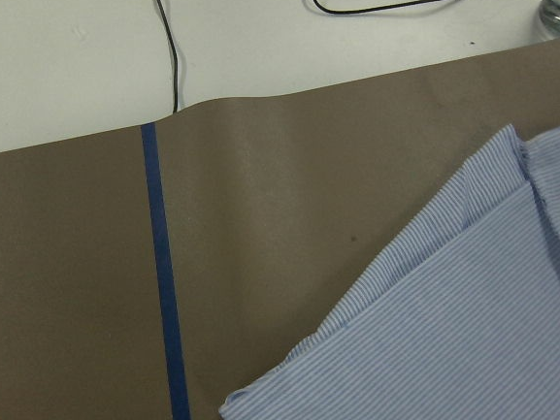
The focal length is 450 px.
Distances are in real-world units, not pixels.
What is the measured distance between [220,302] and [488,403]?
0.157 metres

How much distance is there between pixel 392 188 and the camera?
0.289m

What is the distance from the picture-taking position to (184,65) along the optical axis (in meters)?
0.452

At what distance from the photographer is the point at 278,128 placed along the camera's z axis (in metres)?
0.306

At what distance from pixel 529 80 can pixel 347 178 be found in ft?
0.483

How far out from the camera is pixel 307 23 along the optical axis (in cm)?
46.7

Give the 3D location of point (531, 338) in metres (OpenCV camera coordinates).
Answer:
(0.141, 0.072, 0.250)

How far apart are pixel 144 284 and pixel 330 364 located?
12.1 centimetres

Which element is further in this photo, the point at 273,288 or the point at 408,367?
the point at 273,288

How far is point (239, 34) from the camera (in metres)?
0.465

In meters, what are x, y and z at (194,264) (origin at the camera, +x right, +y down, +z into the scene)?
(-0.052, 0.033, 0.275)

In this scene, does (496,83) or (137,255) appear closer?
(137,255)

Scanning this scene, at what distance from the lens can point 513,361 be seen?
9.68 inches

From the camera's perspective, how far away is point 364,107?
310 mm

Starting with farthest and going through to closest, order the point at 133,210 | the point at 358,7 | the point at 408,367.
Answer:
the point at 358,7, the point at 133,210, the point at 408,367

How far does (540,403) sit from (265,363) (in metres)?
0.149

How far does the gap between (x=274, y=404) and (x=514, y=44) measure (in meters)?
0.415

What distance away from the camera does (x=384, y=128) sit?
0.304 m

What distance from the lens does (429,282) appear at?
25.6 centimetres

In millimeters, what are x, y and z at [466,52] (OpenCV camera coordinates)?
(182, -153, 443)

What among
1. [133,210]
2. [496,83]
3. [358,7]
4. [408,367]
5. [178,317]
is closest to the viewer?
[408,367]

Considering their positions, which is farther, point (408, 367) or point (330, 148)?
point (330, 148)

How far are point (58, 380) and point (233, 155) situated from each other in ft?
0.557
